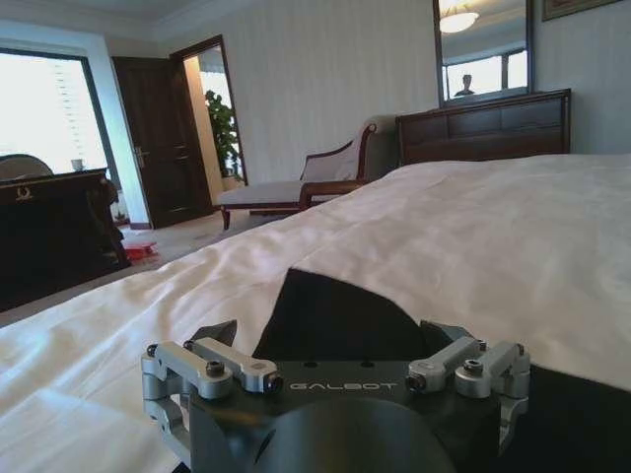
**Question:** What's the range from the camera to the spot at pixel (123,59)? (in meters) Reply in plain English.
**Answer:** That's 4.27 m.

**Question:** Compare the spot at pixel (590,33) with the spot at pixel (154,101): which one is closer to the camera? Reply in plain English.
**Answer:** That would be the spot at pixel (590,33).

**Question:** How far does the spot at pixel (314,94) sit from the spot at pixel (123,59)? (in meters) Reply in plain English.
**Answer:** Roughly 2.23 m in a straight line.

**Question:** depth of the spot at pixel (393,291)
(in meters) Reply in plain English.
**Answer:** Estimated at 0.40 m.

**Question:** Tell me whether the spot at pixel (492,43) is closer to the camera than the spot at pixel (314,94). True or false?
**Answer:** True

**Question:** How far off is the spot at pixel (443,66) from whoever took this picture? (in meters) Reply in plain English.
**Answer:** That's 3.11 m.

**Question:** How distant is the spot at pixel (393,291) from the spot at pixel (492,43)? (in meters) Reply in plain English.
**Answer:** ~3.21 m

